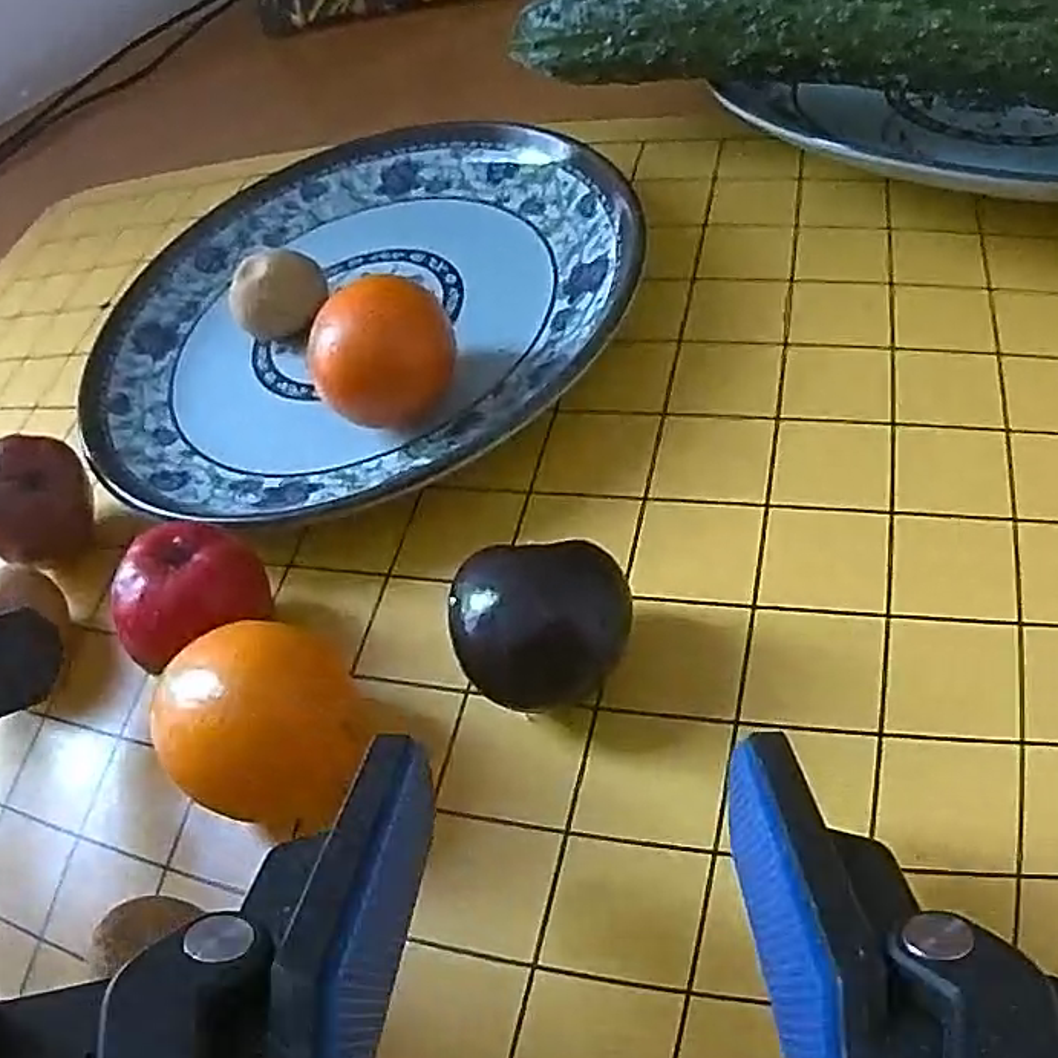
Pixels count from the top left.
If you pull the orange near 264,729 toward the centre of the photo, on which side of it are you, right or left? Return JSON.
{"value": "right"}
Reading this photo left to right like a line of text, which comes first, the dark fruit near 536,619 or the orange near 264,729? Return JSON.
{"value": "the orange"}
